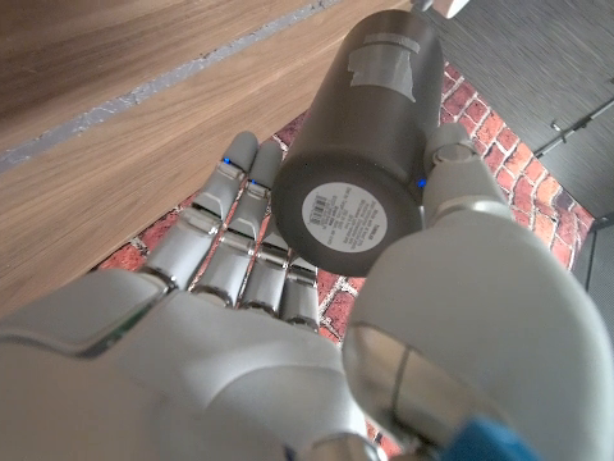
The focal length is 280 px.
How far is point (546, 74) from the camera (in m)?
1.632
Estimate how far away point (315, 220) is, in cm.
11.4
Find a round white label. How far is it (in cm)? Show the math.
Position in the image: (339, 200)
Edge pixels: (344, 183), (344, 251)
Apparent span = 251 - 183 = 68 px
Real span ≈ 2.6 cm
Depth = focal length · real span / apparent span = 280 · 2.6 / 68 = 10.7 cm
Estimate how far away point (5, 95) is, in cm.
22.1
